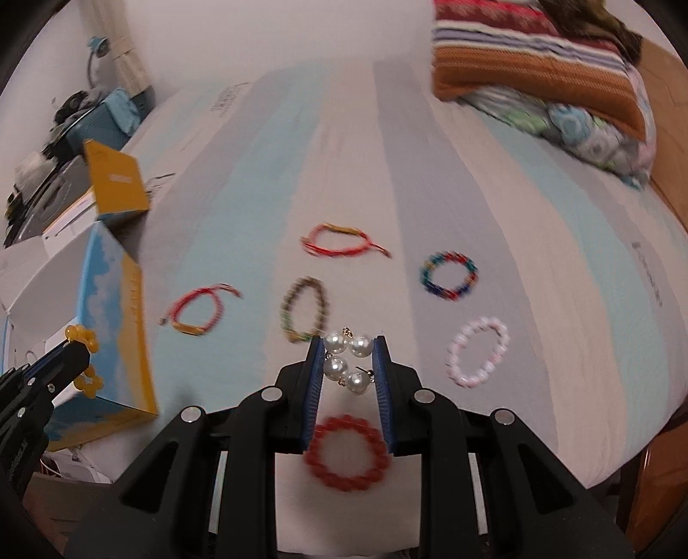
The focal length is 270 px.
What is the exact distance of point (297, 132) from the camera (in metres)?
0.528

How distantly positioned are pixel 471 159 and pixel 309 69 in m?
0.777

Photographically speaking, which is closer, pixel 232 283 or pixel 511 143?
pixel 232 283

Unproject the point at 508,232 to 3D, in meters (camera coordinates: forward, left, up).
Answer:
(0.323, -0.234, 0.068)

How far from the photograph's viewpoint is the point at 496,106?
21.70 inches

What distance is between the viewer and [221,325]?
0.890 ft

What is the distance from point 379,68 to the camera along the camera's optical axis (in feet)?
2.448

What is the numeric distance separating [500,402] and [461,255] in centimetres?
17.8

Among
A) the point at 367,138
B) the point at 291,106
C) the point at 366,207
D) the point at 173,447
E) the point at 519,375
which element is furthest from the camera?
the point at 291,106

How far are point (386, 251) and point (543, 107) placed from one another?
2.279ft

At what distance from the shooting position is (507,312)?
258 millimetres

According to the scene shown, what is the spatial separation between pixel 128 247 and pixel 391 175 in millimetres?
485

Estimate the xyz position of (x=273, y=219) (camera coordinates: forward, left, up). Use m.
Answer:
(0.360, 0.100, 0.085)

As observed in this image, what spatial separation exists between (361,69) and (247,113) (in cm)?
45.9

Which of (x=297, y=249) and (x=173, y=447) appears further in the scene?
(x=297, y=249)

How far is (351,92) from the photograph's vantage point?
25.71 inches

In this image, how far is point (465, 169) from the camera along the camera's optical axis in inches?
16.40

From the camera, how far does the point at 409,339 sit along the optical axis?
0.253 metres

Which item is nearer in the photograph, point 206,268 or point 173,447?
point 173,447

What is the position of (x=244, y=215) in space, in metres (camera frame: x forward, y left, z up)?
(0.372, 0.150, 0.096)

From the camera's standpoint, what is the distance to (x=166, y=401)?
225 millimetres

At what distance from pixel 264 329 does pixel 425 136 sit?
50.0 cm

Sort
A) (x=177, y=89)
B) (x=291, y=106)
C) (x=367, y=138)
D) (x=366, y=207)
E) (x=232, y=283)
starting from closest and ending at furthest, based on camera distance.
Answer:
(x=232, y=283) < (x=366, y=207) < (x=367, y=138) < (x=291, y=106) < (x=177, y=89)
